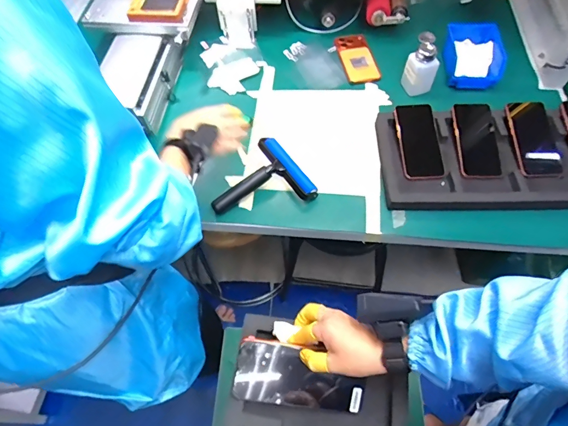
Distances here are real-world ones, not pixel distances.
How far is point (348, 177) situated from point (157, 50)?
525 millimetres

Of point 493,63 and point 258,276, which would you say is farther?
point 258,276

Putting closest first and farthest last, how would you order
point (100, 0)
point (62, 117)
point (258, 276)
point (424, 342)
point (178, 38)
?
point (62, 117) < point (424, 342) < point (178, 38) < point (100, 0) < point (258, 276)

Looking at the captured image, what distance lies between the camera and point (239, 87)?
33.64 inches

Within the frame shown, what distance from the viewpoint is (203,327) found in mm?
1054

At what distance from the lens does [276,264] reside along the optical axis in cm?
134.8

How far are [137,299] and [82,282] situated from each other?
85 millimetres

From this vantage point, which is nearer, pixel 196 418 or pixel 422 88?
pixel 422 88

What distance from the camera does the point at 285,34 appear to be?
92.4 cm

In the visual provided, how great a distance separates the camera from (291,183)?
695mm

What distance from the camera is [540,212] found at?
0.677 meters

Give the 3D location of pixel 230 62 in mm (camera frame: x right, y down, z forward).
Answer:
(-128, -361, 894)

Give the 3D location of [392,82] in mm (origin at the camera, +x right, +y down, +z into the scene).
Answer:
(242, -291, 832)

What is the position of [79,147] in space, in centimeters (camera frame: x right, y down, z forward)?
(-15.6, -5.0, 28.4)

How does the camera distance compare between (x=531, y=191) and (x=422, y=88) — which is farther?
(x=422, y=88)

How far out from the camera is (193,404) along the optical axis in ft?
3.842

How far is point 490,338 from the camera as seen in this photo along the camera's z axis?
344 millimetres

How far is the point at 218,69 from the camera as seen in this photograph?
87.3 cm

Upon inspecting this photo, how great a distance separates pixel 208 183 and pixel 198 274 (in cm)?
61.6

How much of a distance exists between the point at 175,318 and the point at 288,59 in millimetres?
651

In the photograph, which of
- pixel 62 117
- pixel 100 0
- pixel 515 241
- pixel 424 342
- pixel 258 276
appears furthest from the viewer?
pixel 258 276

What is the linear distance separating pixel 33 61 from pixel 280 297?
1.141m
